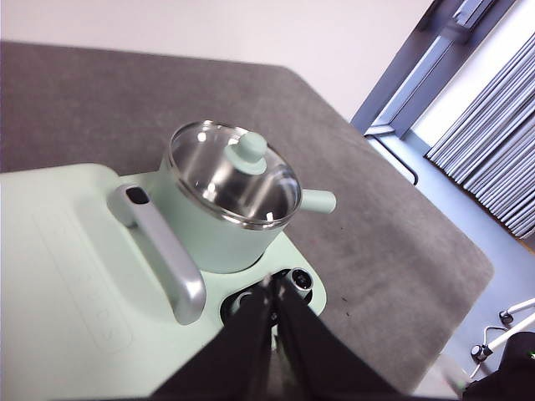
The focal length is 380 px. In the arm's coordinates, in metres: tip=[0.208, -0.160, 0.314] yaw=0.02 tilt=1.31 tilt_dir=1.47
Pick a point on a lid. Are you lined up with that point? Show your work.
Lid: pixel (235, 171)
Where the gripper would land, going straight down: below the image
Gap right in the image ≈ 0.010 m
Gap up in the image ≈ 0.251 m
Image right, in the arm's axes = (cos(yaw), sin(yaw)) = (cos(0.02), sin(0.02)) = (1.000, 0.020)
Image up, in the arm's axes = (-sin(yaw), cos(yaw)) = (-0.020, 1.000)
Move = gap right * image right + gap up * image up = 0.010 * (1.000, 0.020) + 0.251 * (-0.020, 1.000) = (0.005, 0.251) m
New position = tip + move = (0.208, -0.160) + (0.005, 0.251) = (0.213, 0.091) m
Distance to move = sqrt(0.005^2 + 0.251^2) = 0.251 m
Lined up (within 0.02 m)? 0.251 >= 0.02, so no
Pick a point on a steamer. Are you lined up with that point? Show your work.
Steamer: pixel (219, 238)
Where the gripper would land, going straight down: below the image
Gap right in the image ≈ 0.015 m
Gap up in the image ≈ 0.198 m
Image right, in the arm's axes = (cos(yaw), sin(yaw)) = (cos(0.02), sin(0.02)) = (1.000, 0.020)
Image up, in the arm's axes = (-sin(yaw), cos(yaw)) = (-0.020, 1.000)
Move = gap right * image right + gap up * image up = 0.015 * (1.000, 0.020) + 0.198 * (-0.020, 1.000) = (0.011, 0.198) m
New position = tip + move = (0.208, -0.160) + (0.011, 0.198) = (0.219, 0.038) m
Distance to move = sqrt(0.011^2 + 0.198^2) = 0.198 m
Lined up (within 0.02 m)? 0.198 >= 0.02, so no
